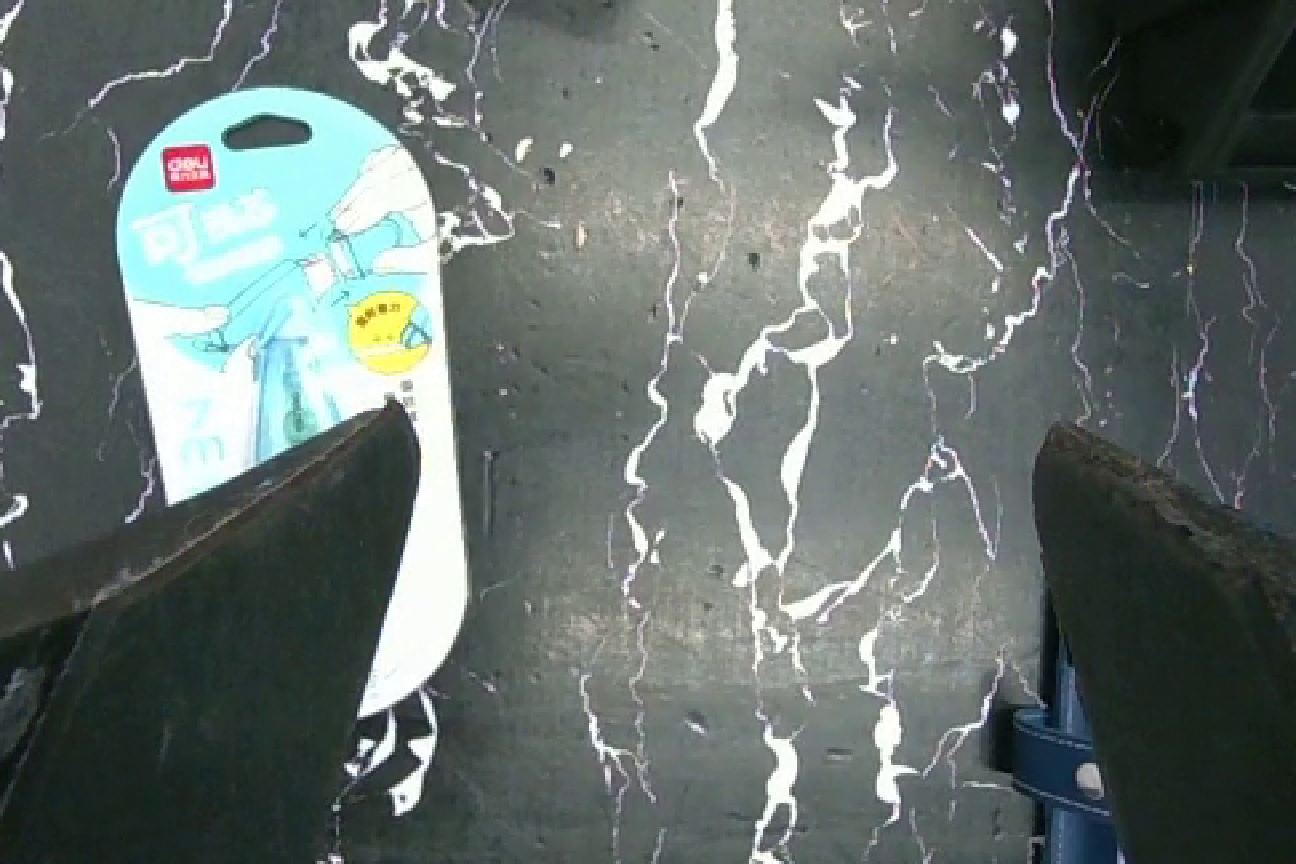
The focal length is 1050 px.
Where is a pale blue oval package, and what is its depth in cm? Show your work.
Pixel: (300, 350)
Opposite edges: (150, 419), (449, 386)
Apparent size = √((449 - 150)² + (419 - 386)²) = 301 px
Real size ≈ 7.6 cm
Depth = focal length × real size / apparent size = 1050 × 7.6 / 301 = 26.5 cm
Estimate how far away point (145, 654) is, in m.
0.08
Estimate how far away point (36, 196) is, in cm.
26.7
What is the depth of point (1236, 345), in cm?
34.3
